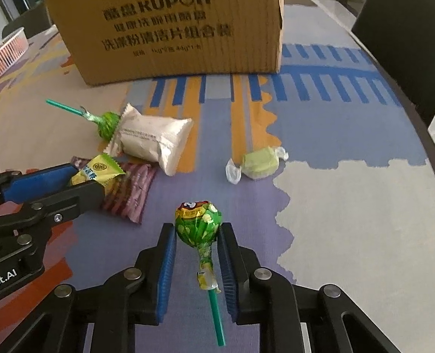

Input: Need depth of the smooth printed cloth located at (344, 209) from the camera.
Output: 14.7 cm
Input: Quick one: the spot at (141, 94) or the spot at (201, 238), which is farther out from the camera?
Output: The spot at (141, 94)
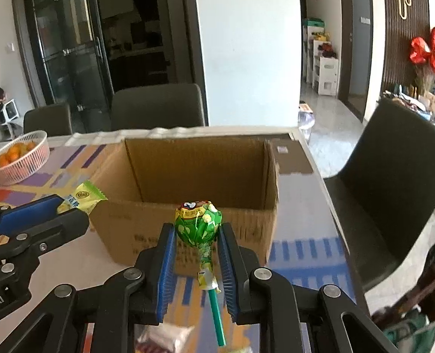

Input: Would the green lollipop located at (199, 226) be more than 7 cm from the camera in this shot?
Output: Yes
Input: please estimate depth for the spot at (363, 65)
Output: 263.1 cm
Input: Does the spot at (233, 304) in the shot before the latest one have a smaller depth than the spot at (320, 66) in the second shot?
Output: Yes
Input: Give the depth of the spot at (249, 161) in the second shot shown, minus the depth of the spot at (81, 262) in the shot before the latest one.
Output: 21.2 cm
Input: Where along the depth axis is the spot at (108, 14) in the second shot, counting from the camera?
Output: 275.4 cm
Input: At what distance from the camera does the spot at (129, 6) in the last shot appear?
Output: 269.9 cm
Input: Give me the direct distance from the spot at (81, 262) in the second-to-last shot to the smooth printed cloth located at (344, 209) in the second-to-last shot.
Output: 19.4 cm
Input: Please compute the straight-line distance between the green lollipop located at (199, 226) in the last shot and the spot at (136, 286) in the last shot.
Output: 4.9 cm
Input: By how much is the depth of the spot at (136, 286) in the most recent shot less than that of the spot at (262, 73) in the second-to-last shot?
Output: 15.9 cm
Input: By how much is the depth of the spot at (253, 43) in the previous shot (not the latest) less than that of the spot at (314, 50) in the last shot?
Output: 295.0 cm
